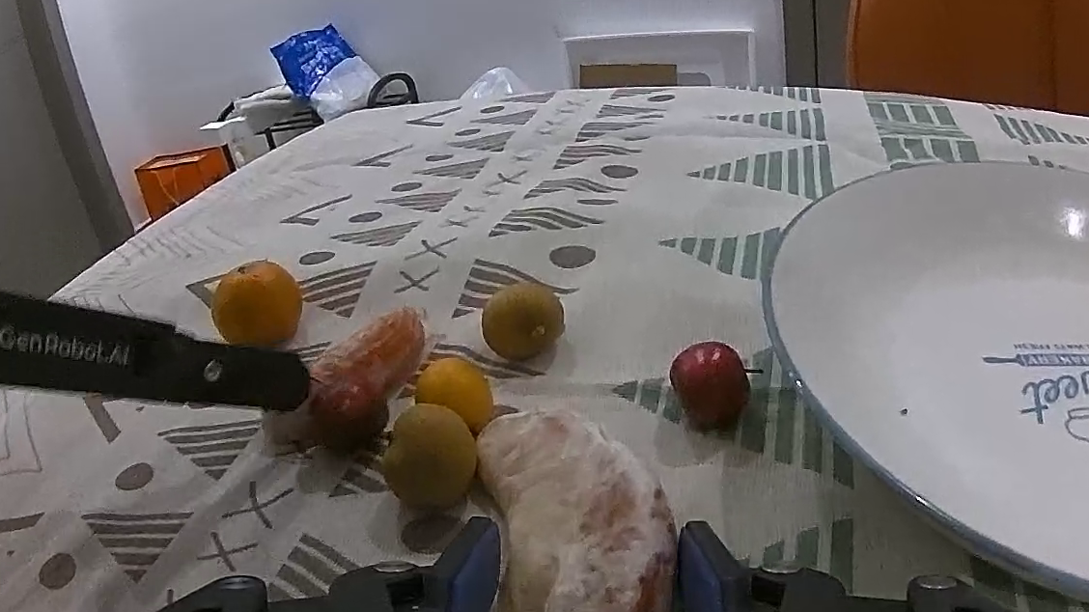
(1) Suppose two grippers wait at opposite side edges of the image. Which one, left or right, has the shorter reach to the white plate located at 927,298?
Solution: right
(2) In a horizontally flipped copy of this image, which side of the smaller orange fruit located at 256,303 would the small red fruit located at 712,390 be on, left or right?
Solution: left
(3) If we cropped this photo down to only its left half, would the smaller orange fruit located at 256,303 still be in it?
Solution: yes
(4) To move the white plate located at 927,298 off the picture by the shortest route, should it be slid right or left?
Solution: right
